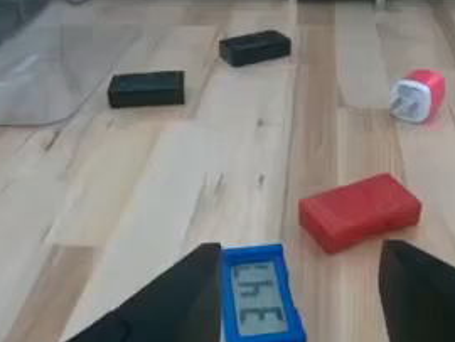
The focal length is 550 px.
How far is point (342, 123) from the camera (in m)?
0.420
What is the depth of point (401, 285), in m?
0.093
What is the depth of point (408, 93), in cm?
41.2
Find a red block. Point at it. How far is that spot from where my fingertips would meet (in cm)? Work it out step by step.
Where the fingertips would meet: at (308, 266), depth ≈ 11.0 cm
Red block: at (368, 208), depth ≈ 30.7 cm
Ahead = object depth - fingertip depth = 30.7 - 11.0 = 19.7 cm
Right of the fingertips ≈ 5.2 cm
Down from the fingertips ≈ 0.2 cm
Straight-line distance = √(ahead² + right² + down²) = √(19.7² + 5.2² + 0.2²) = 20.4 cm
